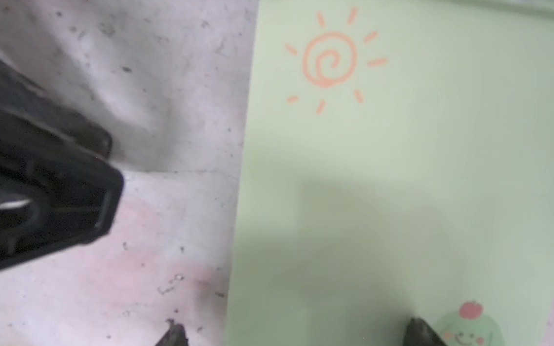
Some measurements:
**Relative to the camera, is point (314, 304) nearer than point (300, 11)? (Y/N)**
N

**How far is point (91, 280) to point (314, 304)? Answer in cm. Digits only.**
6.6

**Tell me: point (495, 14) or point (181, 221), which is nearer the camera?**
point (495, 14)

**What distance is point (322, 240) from the camera at? Answer in cm. Digits only.**
8.5

